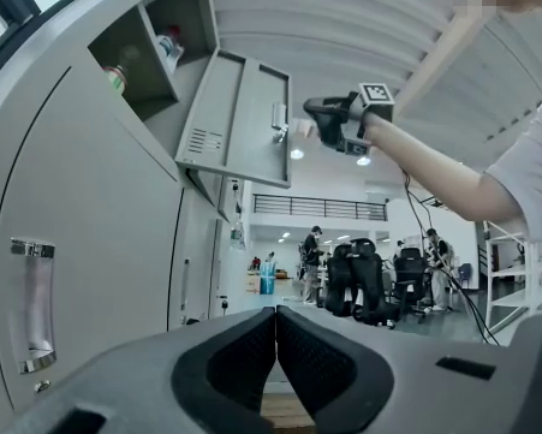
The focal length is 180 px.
How far is the point at (121,243) to the door at (233,132)?
(A) 209 mm
(B) 324 mm
(B)
camera to the door at (233,132) distance pls
(A) 839 mm
(B) 394 mm
(C) 1784 mm
(D) 185 mm
(B)
Quick one: depth of the point at (323,117)?
(A) 697 mm
(B) 1287 mm
(C) 377 mm
(C)
Compared with the point at (121,243), is the point at (331,124) closer to the camera?
(A) Yes
(B) No
(B)
Can you tell me whether the point at (149,166) or the point at (164,265) is closer to the camera?
(A) the point at (164,265)
(B) the point at (149,166)
(B)
how far is it the point at (149,166) to the point at (331,124)
(A) 614 mm
(B) 377 mm
(B)
Find the distance between the point at (198,196) and the camera.
(A) 220 mm
(B) 451 mm
(B)
